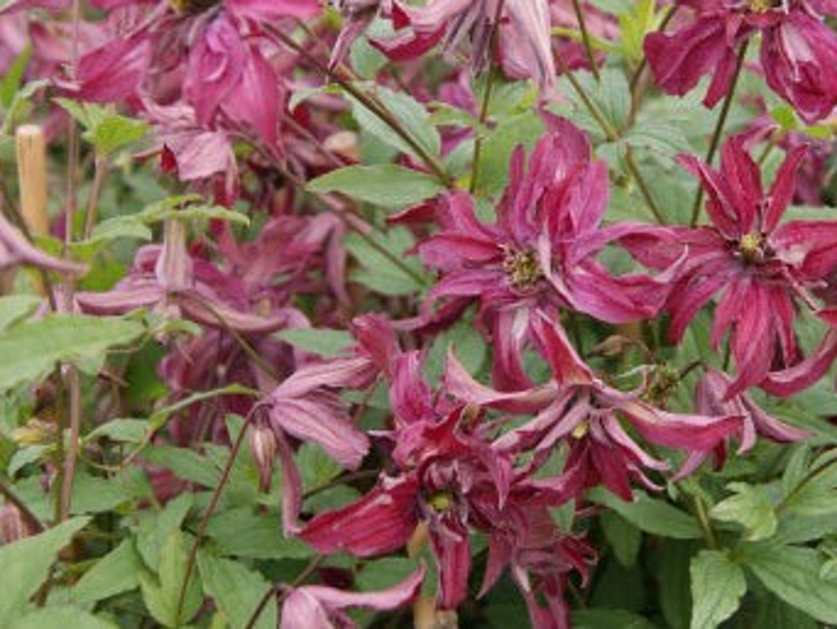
the dark pink bloom at (593, 424) / the thin flower stem at (365, 104) distance: 9.0 centimeters
the green stem at (720, 128) grip opening: 0.2 centimeters
the dark pink bloom at (593, 424) maximum length: 5.8 centimeters
